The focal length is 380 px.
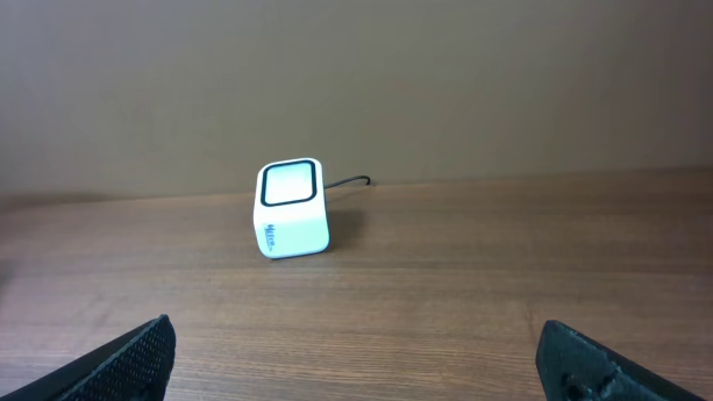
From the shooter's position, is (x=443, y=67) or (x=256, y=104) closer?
(x=443, y=67)

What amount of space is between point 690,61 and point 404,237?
0.430 metres

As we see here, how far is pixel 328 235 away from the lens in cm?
46.9

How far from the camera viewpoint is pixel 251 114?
2.023 ft

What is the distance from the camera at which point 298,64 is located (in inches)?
22.29

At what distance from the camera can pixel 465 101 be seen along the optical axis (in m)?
0.549

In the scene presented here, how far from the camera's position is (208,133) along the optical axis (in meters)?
0.647

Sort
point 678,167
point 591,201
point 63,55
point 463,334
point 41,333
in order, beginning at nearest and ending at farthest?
point 463,334 → point 41,333 → point 591,201 → point 678,167 → point 63,55

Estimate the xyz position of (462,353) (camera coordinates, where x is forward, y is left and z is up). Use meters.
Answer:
(0.309, -0.087, -0.126)

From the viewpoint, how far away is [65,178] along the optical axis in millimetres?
747

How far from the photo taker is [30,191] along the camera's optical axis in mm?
780

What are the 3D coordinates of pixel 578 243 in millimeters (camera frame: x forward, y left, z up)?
(419, -248, -48)

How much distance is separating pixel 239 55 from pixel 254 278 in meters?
0.346

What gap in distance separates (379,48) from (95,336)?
49.2 centimetres

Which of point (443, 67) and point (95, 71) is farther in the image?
point (95, 71)

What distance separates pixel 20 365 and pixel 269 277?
24.9 centimetres

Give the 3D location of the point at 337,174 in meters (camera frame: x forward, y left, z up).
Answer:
(0.642, 0.031, 0.043)

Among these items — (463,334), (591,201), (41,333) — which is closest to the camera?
(463,334)

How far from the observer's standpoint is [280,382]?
307 millimetres

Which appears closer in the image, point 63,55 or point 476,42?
point 476,42

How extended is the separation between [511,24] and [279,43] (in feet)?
1.061

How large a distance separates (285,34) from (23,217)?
0.635 metres

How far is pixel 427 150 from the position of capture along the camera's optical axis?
1.952 ft
